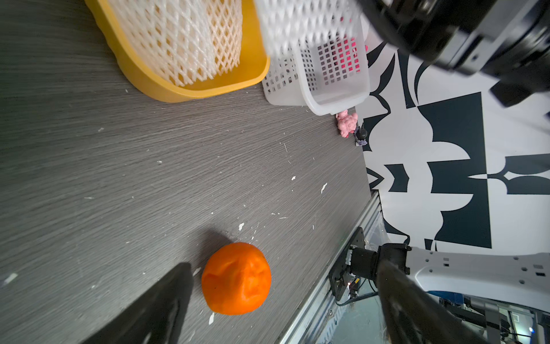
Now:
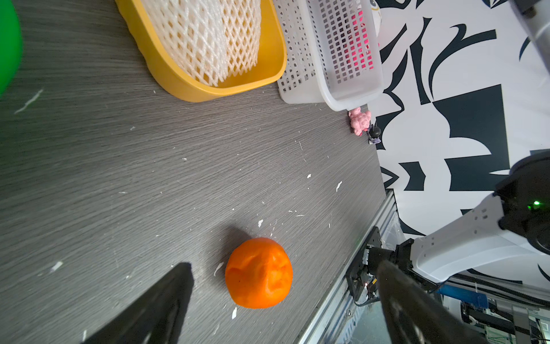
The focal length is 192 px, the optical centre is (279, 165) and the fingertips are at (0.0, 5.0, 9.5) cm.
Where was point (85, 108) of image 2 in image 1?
[45, 108]
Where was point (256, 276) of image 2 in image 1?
[232, 283]
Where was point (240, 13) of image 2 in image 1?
[218, 11]
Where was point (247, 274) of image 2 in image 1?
[223, 281]
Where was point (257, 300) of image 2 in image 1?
[232, 307]
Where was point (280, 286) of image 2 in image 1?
[257, 292]
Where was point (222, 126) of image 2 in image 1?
[202, 128]
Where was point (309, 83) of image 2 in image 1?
[293, 87]
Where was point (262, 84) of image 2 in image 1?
[244, 85]
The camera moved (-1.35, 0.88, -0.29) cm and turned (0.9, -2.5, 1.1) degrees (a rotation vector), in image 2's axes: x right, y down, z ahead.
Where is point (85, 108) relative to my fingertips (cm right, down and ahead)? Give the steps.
Same point in image 1: (45, 108)
Lens distortion: small
Corrected for the turn = (45, 108) rotated by (-0.9, 2.5, -1.1) degrees = (65, 118)
Shift in x = 65 − 85 = -20 px
Pixels from centre = 65 − 279 = -214 px
Depth = (focal length × move right − pixels from centre × move ahead) / shift = (192 × (-1.35) − (-214) × (-0.29)) / (-20) = (-259.2 − 62.06) / (-20) = -321.26 / (-20) = 16.1 cm
Right of the camera ≈ -16.3 cm
Down from the camera ≈ -4.5 cm
From the fingertips = (right, down, depth) − fingertips = (-16.3, -4.5, 16.1) − (0.0, 5.0, 9.5) = (-16.3, -9.5, 6.6) cm
Between the fingers? no
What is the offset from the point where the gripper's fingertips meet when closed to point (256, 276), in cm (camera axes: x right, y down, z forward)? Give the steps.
Same point in image 1: (232, 283)
Lens distortion: small
Corrected for the turn = (232, 283) rotated by (-0.9, 2.5, -1.1) degrees = (243, 287)
Shift in x = 243 − 256 = -13 px
Pixels from centre = 243 − 279 = -36 px
Depth = (focal length × move right − pixels from centre × move ahead) / shift = (192 × (-1.35) − (-36) × (-0.29)) / (-13) = (-259.2 − 10.44) / (-13) = -269.64 / (-13) = 20.7 cm
Right of the camera ≈ -2.5 cm
Down from the camera ≈ 11.2 cm
From the fingertips = (right, down, depth) − fingertips = (-2.5, 11.2, 20.7) − (0.0, 5.0, 9.5) = (-2.5, 6.2, 11.2) cm
Between the fingers? no
